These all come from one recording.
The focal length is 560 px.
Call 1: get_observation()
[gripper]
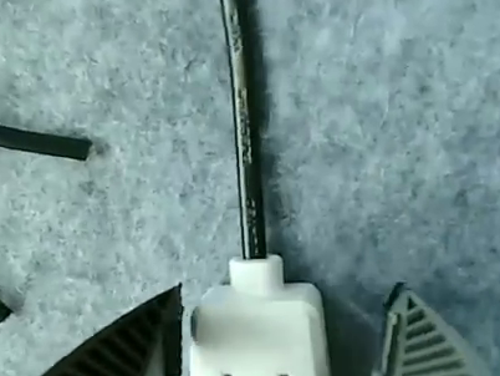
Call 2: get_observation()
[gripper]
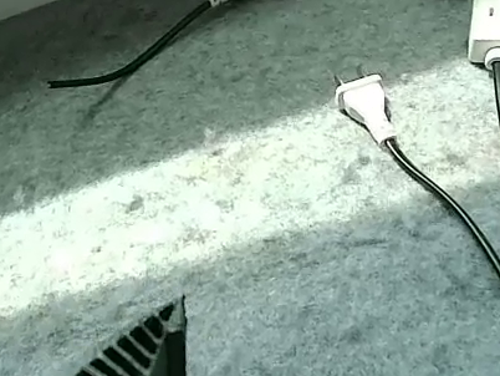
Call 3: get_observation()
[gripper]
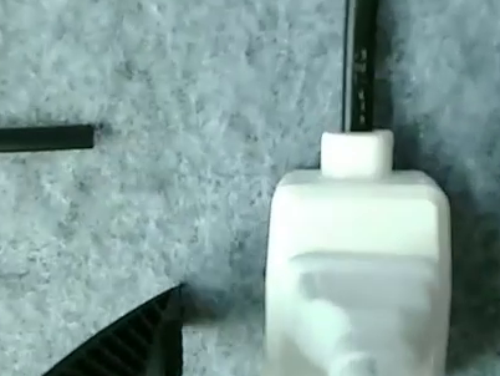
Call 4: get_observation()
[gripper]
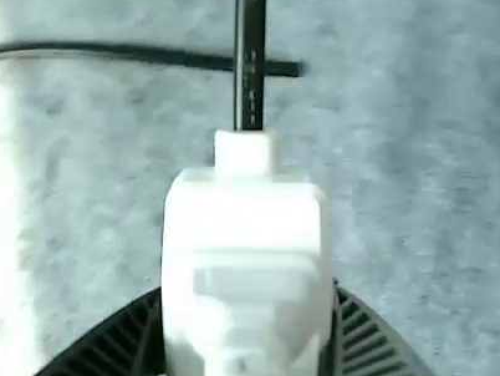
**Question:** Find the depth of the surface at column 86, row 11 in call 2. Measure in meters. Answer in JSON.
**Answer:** {"estimate_m": 0.415}

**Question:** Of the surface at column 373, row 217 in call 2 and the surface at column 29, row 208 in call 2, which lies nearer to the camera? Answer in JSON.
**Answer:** {"estimate": "surface at column 373, row 217 in call 2"}

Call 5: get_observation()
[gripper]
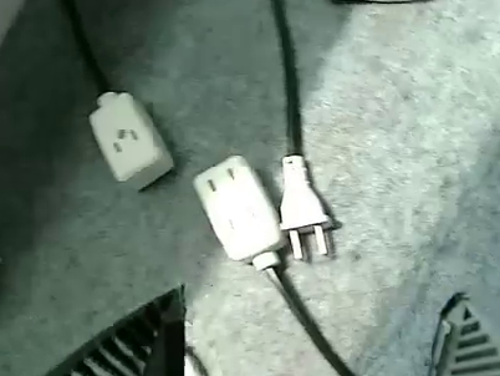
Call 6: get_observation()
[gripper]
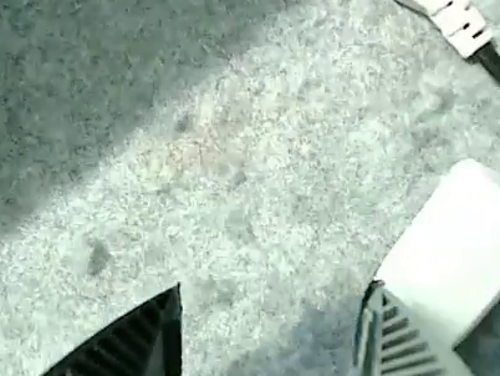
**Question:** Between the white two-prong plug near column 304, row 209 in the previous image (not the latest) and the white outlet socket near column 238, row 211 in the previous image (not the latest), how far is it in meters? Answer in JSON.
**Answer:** {"estimate_m": 0.032}

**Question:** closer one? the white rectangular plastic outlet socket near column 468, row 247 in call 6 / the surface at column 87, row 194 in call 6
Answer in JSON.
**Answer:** {"estimate": "white rectangular plastic outlet socket near column 468, row 247 in call 6"}

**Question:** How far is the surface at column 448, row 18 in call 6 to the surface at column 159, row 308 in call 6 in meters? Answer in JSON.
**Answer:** {"estimate_m": 0.110}

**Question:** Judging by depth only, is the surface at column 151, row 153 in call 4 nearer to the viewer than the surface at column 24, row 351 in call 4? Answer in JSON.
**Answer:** {"estimate": true}

